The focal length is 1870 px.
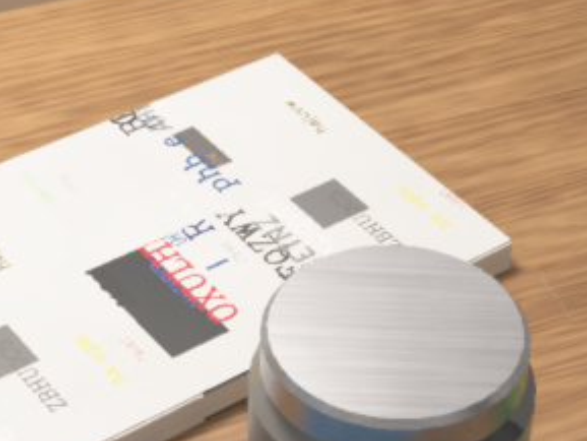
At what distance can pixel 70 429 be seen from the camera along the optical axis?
0.61 m

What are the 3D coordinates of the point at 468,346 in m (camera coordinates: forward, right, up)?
(0.497, 0.047, -0.034)

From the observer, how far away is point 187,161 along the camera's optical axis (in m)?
0.72

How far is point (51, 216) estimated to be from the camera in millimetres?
697

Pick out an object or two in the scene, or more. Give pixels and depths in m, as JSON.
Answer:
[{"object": "book", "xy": [118, 273], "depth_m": 0.673}]

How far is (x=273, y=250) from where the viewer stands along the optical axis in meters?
0.68

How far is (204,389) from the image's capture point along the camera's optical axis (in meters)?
0.63

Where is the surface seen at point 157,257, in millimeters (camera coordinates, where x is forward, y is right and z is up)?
(680, -49, -13)

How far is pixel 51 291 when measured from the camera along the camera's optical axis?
66.5 cm

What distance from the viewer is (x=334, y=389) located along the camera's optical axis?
484mm

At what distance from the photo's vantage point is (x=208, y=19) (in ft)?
2.71
